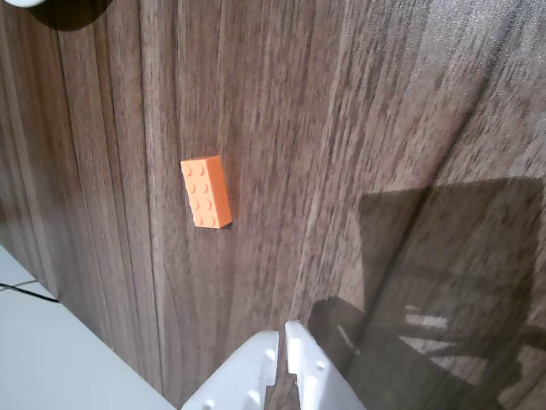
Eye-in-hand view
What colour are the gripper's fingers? white
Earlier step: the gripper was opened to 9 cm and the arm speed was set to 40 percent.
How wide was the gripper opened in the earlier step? The gripper was opened to 9 cm.
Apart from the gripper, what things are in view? toy brick, wood-grain surface, part of a white object, shadows
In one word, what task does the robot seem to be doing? picking
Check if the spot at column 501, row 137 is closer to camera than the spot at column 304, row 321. yes
